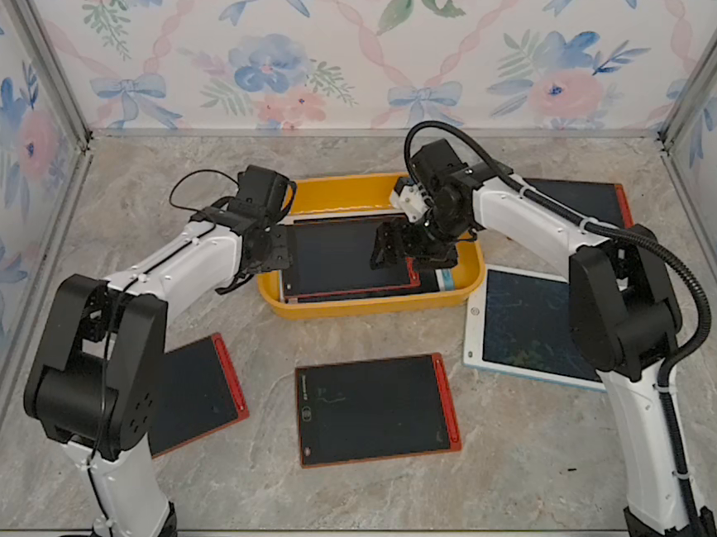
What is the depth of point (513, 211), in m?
0.705
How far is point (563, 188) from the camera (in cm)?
115.3
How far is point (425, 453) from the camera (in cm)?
85.1
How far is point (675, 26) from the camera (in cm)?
108.0
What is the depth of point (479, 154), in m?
0.768
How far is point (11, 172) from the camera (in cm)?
103.4
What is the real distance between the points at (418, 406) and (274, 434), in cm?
21.1
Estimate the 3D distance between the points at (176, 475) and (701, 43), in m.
1.122
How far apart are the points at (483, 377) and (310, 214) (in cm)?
40.4
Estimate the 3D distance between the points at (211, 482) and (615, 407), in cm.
52.2
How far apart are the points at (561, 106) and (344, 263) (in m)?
0.551
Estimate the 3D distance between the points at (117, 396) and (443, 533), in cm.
51.0
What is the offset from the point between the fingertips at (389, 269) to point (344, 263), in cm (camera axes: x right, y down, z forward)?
-7.3, -0.7, 3.4
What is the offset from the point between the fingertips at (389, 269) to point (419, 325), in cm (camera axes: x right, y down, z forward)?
4.4, 8.4, -3.1
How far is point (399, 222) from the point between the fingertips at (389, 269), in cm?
11.1
